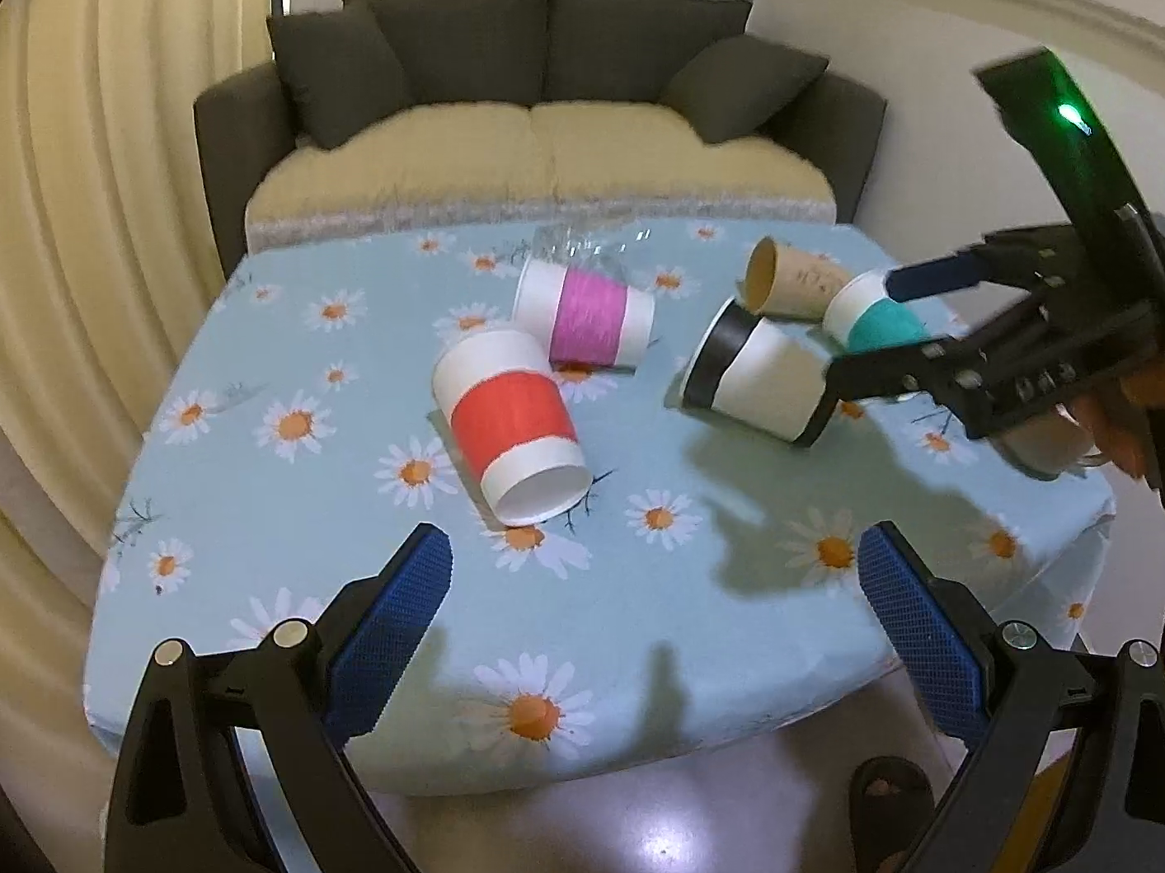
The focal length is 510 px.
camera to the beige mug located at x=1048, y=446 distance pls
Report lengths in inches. 12.1
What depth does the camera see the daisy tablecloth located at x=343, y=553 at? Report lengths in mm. 221
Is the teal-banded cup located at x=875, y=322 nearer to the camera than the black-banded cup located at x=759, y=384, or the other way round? black-banded cup
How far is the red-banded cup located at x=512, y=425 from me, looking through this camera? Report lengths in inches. 9.2
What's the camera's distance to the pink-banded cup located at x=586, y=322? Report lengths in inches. 12.7
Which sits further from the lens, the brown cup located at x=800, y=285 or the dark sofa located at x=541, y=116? dark sofa
